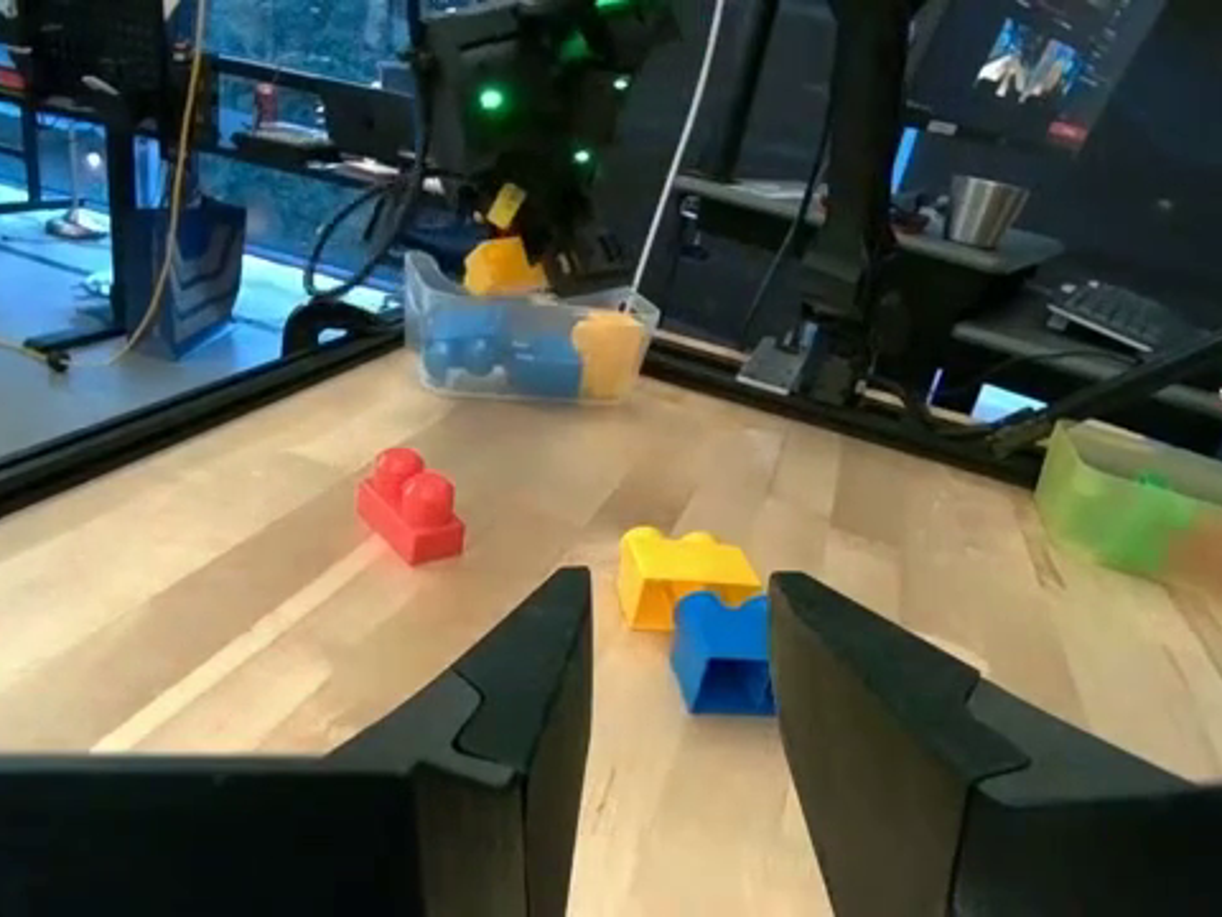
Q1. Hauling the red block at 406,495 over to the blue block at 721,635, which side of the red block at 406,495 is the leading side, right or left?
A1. right

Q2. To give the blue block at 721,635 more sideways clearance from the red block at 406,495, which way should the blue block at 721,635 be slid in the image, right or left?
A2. right

